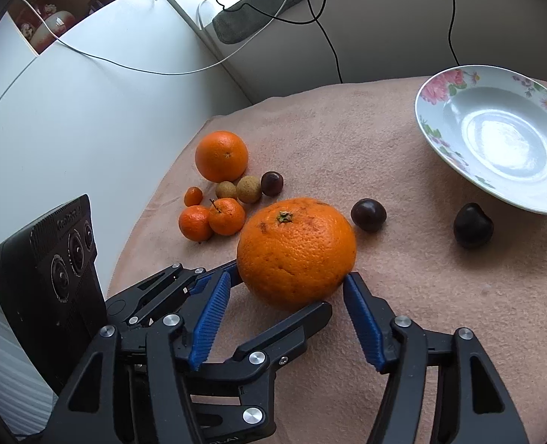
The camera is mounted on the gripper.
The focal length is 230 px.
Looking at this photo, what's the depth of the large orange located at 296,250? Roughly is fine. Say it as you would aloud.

Eleven centimetres.

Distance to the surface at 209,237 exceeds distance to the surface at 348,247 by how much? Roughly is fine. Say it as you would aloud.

Thirteen centimetres.

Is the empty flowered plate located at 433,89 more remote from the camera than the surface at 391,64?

No.

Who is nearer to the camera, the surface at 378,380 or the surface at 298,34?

The surface at 378,380.

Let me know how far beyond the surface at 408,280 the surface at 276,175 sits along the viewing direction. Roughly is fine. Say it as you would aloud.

Ten centimetres.

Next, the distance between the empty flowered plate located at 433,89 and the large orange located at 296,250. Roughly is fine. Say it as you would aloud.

Nineteen centimetres.

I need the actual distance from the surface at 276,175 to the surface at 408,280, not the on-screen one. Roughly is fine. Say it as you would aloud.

Fifteen centimetres.

